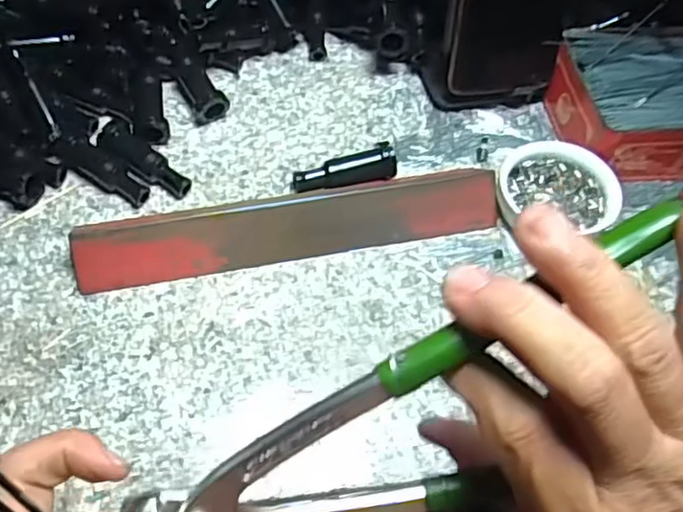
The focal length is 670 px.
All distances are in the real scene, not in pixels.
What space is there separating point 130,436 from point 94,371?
0.142ft

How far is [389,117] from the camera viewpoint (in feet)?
1.614

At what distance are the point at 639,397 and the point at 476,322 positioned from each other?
45mm

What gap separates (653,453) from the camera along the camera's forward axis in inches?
7.28

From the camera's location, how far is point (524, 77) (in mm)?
491

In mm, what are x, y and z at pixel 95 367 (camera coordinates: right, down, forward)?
(-134, 61, 353)

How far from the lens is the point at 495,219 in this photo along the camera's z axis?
17.38 inches

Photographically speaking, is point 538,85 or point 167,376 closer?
point 167,376

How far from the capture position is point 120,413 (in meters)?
0.340

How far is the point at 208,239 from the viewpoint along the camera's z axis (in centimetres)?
39.4

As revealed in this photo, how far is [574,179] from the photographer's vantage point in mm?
455

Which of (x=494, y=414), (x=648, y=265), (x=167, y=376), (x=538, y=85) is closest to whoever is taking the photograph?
(x=494, y=414)

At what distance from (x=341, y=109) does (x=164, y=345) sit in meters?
0.223

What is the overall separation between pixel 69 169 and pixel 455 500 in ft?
1.054

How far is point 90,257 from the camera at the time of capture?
37.6cm

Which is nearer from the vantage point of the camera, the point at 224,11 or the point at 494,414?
the point at 494,414

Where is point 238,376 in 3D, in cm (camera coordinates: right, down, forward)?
(-5.7, 6.6, 36.2)

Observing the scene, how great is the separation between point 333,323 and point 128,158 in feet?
0.556

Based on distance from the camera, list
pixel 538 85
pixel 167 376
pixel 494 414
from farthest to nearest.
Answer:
1. pixel 538 85
2. pixel 167 376
3. pixel 494 414

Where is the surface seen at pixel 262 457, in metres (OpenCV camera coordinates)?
(-0.024, 0.063, 0.204)

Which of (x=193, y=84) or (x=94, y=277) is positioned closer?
(x=94, y=277)

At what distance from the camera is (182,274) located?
39.2 cm

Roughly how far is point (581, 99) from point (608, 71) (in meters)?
0.039
